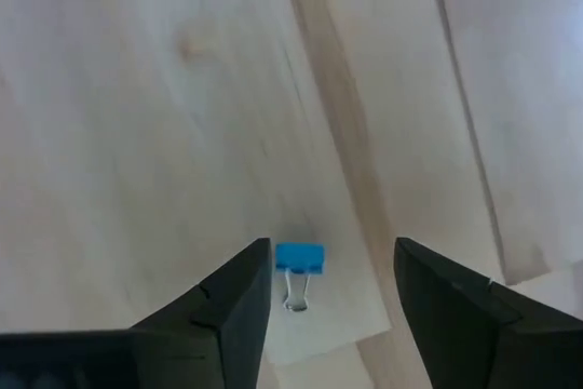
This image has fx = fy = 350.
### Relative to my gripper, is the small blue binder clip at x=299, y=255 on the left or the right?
left

